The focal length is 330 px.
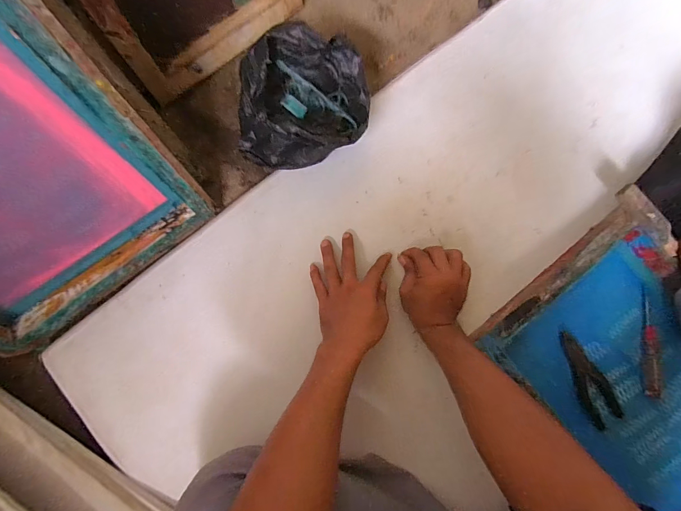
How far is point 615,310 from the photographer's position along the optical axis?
52.7 cm

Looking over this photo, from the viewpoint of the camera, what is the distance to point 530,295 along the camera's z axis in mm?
499

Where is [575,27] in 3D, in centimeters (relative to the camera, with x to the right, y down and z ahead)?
(42.8, -41.6, 60.5)

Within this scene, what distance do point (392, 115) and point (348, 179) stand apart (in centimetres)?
12.7

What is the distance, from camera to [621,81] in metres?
0.587

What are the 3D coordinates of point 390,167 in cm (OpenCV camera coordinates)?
(8.2, -14.4, 54.2)

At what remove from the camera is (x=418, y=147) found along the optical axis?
0.547 m

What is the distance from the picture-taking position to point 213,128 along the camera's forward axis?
56.1cm

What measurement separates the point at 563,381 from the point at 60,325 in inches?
29.25

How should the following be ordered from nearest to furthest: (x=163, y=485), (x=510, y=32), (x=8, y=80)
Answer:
(x=8, y=80)
(x=163, y=485)
(x=510, y=32)

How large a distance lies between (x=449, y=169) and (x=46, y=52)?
1.670ft

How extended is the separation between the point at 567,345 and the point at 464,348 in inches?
7.99

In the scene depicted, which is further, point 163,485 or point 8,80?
point 163,485

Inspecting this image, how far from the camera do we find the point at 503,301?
517 millimetres

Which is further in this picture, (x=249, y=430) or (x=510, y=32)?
(x=510, y=32)

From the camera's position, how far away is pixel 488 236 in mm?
544

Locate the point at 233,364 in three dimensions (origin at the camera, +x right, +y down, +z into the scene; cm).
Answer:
(-15.6, 15.9, 48.3)

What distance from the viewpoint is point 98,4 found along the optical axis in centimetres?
39.9

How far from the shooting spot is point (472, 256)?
0.535m

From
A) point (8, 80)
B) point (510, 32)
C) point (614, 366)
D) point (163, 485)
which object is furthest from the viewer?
point (510, 32)

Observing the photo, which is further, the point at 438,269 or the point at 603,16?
the point at 603,16

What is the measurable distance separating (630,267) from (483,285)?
0.240m

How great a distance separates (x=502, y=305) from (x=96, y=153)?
58.1cm
